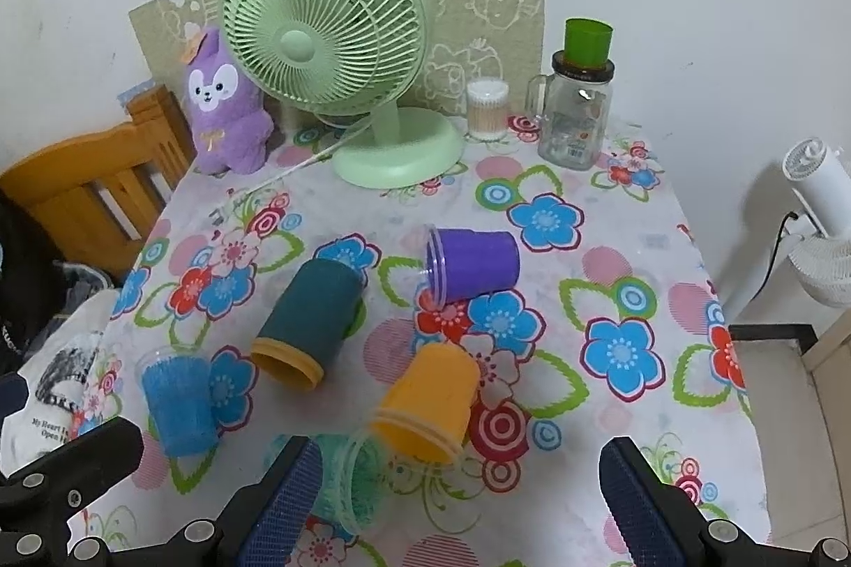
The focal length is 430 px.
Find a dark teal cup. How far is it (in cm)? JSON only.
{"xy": [298, 342], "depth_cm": 32.6}
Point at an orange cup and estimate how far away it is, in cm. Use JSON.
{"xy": [422, 414], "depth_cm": 27.5}
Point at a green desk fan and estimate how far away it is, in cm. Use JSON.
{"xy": [325, 8], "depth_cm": 26.2}
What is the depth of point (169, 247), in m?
0.47
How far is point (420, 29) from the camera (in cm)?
30.0
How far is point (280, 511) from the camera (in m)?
0.09
